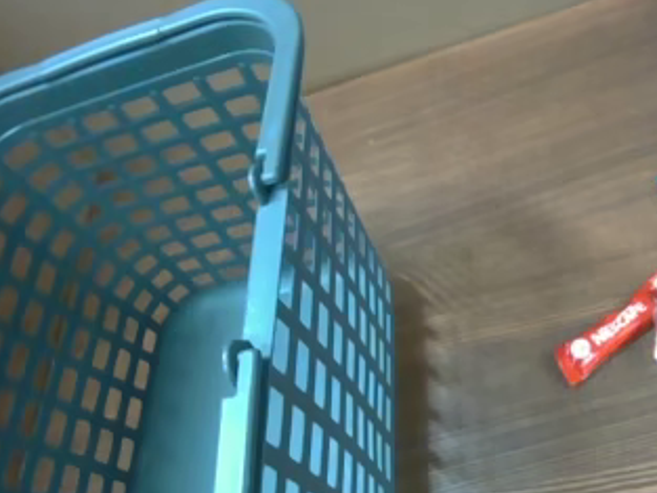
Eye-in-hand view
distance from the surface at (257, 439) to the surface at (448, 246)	375 millimeters.
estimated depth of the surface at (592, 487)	441 millimeters.
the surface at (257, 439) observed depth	274 millimeters.
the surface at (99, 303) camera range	629 millimeters.
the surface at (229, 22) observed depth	446 millimeters.
